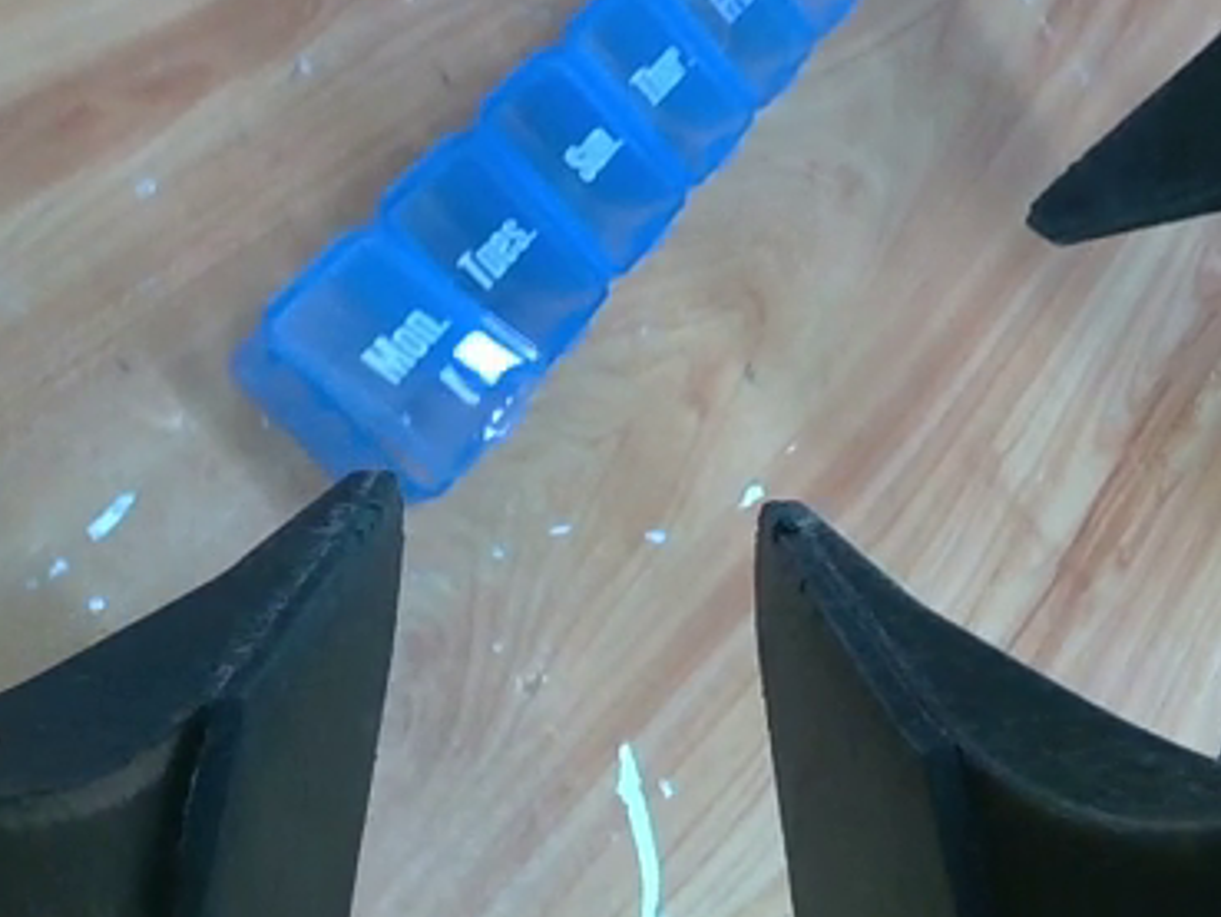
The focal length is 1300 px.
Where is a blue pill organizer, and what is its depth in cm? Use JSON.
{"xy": [402, 359], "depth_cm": 19.4}
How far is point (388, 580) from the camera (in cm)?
14.6
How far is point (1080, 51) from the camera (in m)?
0.373
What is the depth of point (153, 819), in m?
0.068
